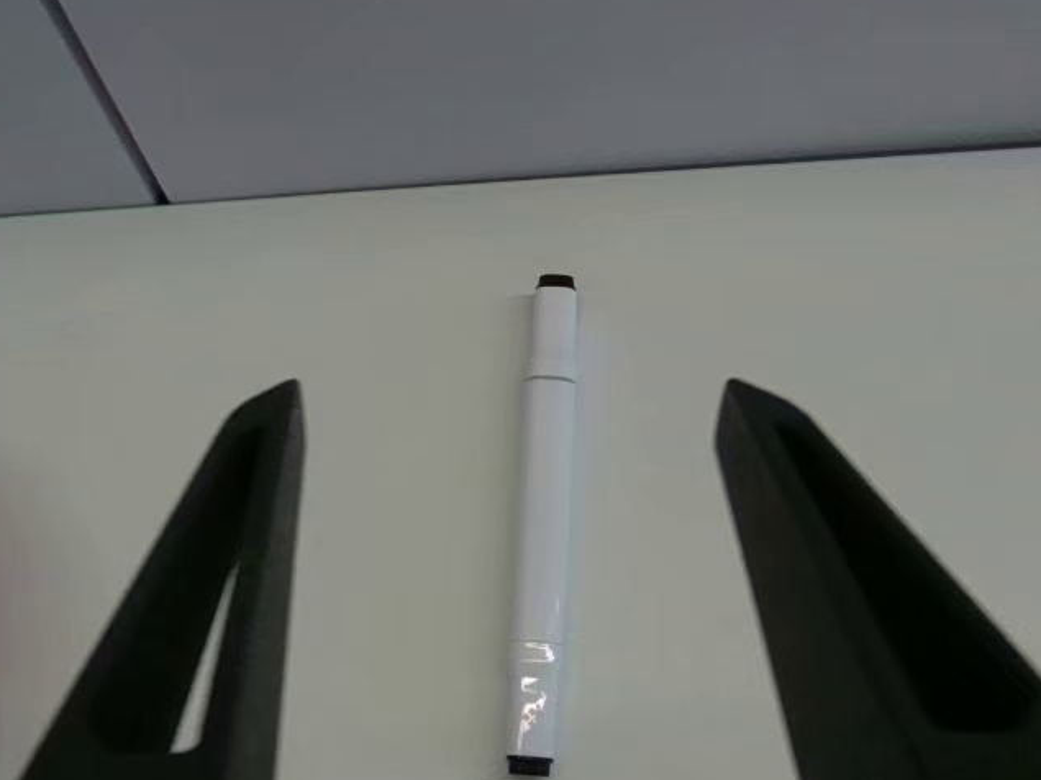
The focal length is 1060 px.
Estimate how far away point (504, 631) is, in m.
0.322
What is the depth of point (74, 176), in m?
0.364
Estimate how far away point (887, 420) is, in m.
0.338
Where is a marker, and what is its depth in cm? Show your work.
Position in the image: (554, 312)
Edges: (534, 776), (554, 273)
Size in the image = √((554 − 534)² + (776 − 273)²) = 503 px
Physical size ≈ 16.5 cm
Distance from the camera = focal length × physical size ÷ size in the image = 1060 × 16.5 ÷ 503 = 34.8 cm
